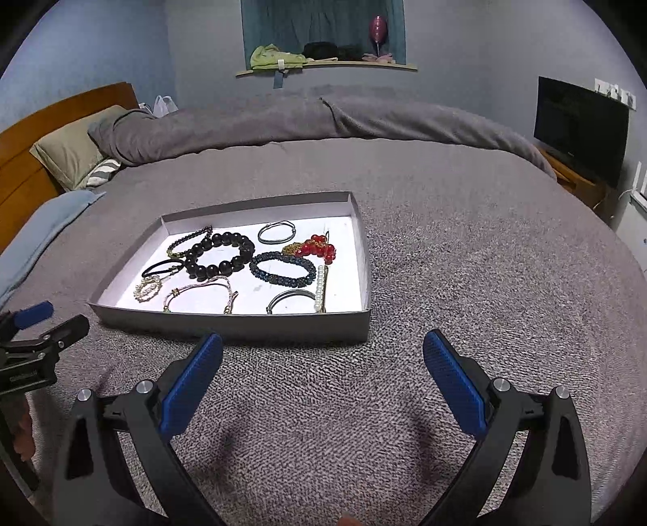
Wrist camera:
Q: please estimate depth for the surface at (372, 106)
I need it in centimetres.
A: Approximately 63.4 cm.
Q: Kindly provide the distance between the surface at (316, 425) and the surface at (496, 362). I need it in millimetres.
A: 135 mm
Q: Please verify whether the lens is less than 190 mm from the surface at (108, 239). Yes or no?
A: no
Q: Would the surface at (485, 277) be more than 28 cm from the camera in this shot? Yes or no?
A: no
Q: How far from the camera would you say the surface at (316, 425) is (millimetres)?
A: I'd estimate 129 mm.
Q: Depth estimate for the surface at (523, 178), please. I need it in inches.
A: Estimated at 17.0 in.
